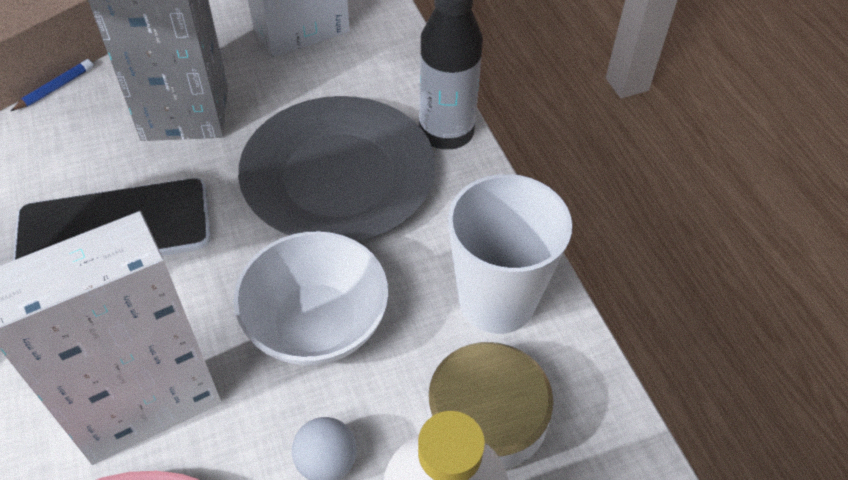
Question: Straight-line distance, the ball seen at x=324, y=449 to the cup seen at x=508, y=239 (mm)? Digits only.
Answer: 212

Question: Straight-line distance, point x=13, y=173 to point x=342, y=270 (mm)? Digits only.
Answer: 310

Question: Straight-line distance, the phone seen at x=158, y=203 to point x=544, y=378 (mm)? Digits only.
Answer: 349

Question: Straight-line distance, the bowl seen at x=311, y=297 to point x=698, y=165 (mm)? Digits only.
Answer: 1478

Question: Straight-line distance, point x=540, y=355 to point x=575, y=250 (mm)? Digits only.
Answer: 1171

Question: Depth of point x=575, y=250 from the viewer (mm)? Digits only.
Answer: 1766

